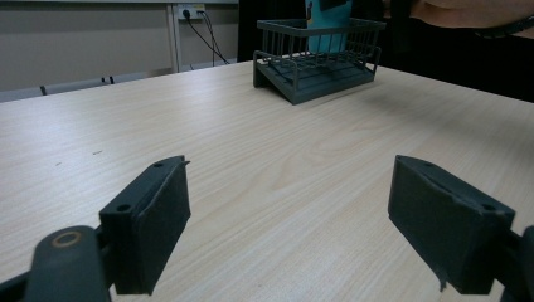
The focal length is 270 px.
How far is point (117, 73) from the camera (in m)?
1.438
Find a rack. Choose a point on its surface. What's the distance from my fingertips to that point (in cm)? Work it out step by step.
Where the fingertips would meet: pixel (290, 169), depth ≈ 11.4 cm
Rack: pixel (316, 62), depth ≈ 46.9 cm
Ahead = object depth − fingertip depth = 46.9 − 11.4 = 35.5 cm
Right of the fingertips ≈ 7.6 cm
Down from the fingertips ≈ -16.0 cm
Total distance = √(ahead² + right² + down²) = √(35.5² + 7.6² + (-16.0)²) = 39.7 cm
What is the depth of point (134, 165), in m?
0.257
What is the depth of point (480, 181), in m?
0.266
